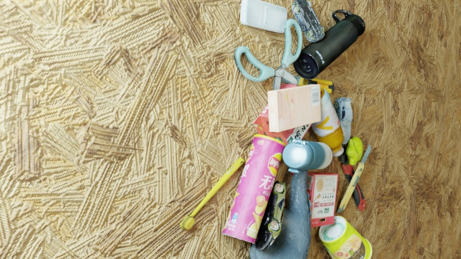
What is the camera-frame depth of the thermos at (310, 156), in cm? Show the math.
Edges: (282, 157), (331, 151)
Physical span across the view ≈ 10.9 cm
Apparent span = √((331 - 282)² + (157 - 151)²) = 49 px
Focal length ≈ 520 px
Depth = focal length × physical span / apparent span = 520 × 10.9 / 49 = 115.7 cm
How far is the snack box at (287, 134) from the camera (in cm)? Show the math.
Edges: (285, 83), (285, 143)
Physical span across the view ≈ 13.1 cm
Apparent span = 143 - 83 = 60 px
Depth = focal length × physical span / apparent span = 520 × 13.1 / 60 = 113.5 cm
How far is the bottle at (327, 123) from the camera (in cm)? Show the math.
Edges: (321, 89), (343, 152)
Physical span across the view ≈ 15.9 cm
Apparent span = √((343 - 321)² + (152 - 89)²) = 67 px
Depth = focal length × physical span / apparent span = 520 × 15.9 / 67 = 123.4 cm
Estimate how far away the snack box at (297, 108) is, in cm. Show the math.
Edges: (268, 108), (320, 108)
Physical span across the view ≈ 11.1 cm
Apparent span = 320 - 268 = 52 px
Depth = focal length × physical span / apparent span = 520 × 11.1 / 52 = 111.0 cm
